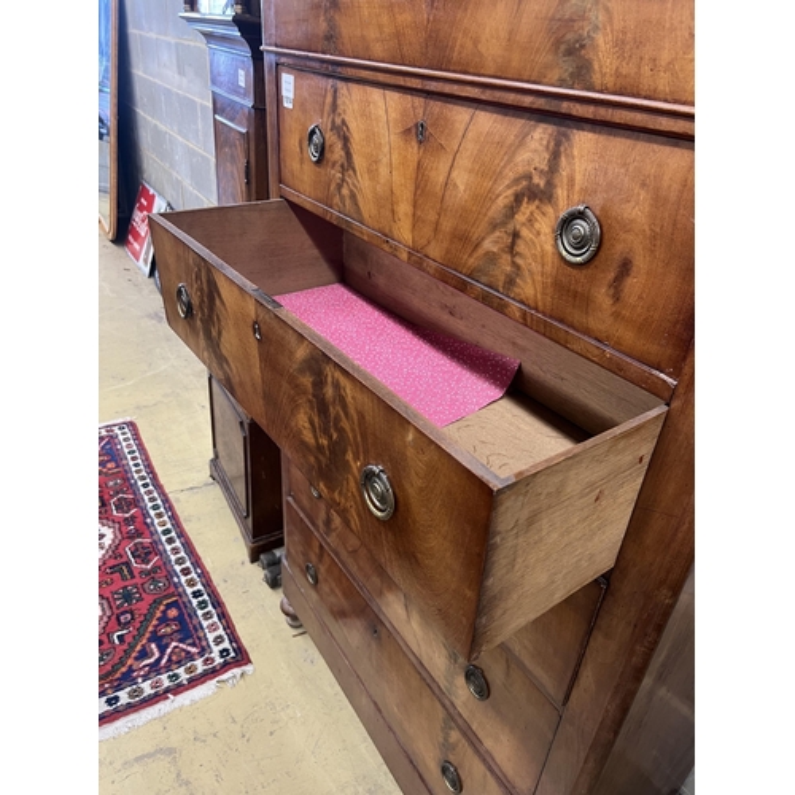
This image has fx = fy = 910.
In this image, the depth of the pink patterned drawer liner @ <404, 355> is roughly 69.2 in.
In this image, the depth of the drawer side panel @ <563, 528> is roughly 47.0 in.
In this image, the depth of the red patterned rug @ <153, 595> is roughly 101.1 in.
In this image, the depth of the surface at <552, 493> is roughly 44.8 in.
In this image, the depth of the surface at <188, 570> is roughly 105.1 in.
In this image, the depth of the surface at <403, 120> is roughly 58.5 in.
